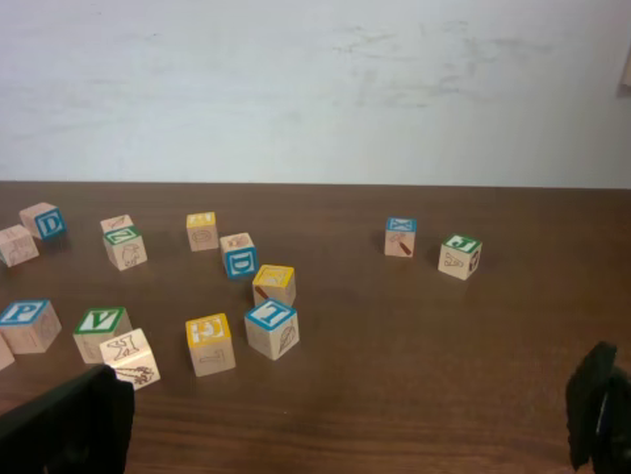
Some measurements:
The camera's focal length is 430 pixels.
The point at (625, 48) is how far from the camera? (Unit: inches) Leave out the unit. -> 20.2
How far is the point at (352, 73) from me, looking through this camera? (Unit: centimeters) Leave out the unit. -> 55.8
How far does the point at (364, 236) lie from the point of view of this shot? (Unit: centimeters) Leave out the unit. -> 50.2
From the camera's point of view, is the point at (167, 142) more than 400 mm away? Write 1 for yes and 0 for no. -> 1
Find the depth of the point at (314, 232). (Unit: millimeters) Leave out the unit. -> 512
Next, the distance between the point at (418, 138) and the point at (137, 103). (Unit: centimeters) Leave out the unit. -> 39.9
